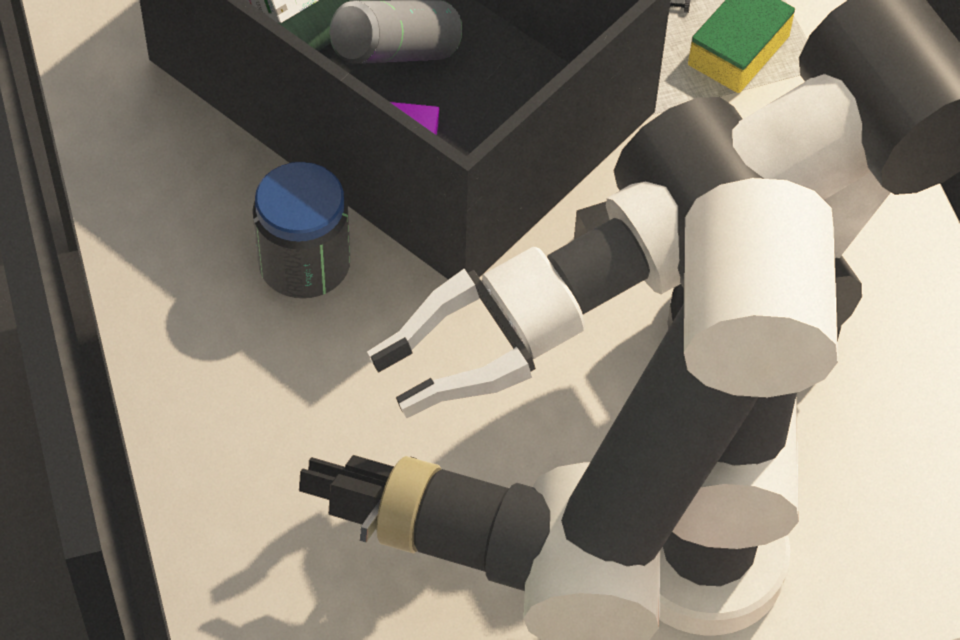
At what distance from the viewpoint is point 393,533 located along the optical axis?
161.6cm

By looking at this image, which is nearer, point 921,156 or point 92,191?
point 921,156

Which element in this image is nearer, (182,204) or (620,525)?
(620,525)

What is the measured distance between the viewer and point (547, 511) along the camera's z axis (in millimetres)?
1590

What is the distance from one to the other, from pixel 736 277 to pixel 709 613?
399 millimetres

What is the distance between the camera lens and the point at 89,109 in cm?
197.9

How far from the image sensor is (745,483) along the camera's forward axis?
1531 mm

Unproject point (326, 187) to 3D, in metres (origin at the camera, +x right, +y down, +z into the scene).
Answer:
(-0.126, -0.108, 1.816)

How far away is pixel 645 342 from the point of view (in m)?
1.857

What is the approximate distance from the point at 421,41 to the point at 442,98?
72mm

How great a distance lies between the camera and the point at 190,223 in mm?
1914

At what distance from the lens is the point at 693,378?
1435mm

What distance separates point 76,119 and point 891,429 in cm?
76.2

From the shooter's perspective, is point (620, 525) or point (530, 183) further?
point (530, 183)

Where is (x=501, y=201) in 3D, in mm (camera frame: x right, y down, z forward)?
(18, -98, 1829)

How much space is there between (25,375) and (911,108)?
5.093ft

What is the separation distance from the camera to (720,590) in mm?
1694
